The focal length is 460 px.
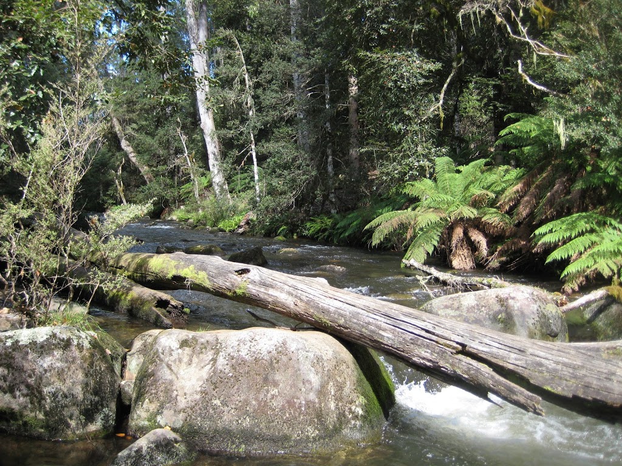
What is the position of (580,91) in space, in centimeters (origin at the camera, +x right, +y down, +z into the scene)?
(398, -210, 682)

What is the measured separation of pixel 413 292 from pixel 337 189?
9531 millimetres

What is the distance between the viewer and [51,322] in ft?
13.8

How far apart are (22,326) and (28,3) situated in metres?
4.06

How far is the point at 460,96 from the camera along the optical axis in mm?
12656

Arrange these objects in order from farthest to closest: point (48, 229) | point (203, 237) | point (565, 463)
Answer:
point (203, 237) → point (48, 229) → point (565, 463)

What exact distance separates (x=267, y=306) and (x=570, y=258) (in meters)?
5.55

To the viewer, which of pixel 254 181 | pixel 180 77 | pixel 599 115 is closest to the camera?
pixel 599 115

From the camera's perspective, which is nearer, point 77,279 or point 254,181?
point 77,279

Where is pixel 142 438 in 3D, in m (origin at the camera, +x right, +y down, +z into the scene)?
(-1.16, 1.42, 3.19)

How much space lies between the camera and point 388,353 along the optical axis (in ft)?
12.4

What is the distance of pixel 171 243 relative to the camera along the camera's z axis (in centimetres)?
1345

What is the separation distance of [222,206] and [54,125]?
14697 mm

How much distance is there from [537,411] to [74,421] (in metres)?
3.29

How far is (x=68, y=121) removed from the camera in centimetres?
457

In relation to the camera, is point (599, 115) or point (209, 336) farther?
point (599, 115)

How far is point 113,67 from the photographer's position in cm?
3378

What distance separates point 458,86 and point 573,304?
27.1ft

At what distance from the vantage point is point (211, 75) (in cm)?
2375

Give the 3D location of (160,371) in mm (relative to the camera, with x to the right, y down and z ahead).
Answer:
(-1197, 1105, 3678)

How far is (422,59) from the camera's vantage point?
11.0 metres

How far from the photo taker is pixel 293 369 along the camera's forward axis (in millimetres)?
3656

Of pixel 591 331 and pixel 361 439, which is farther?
pixel 591 331
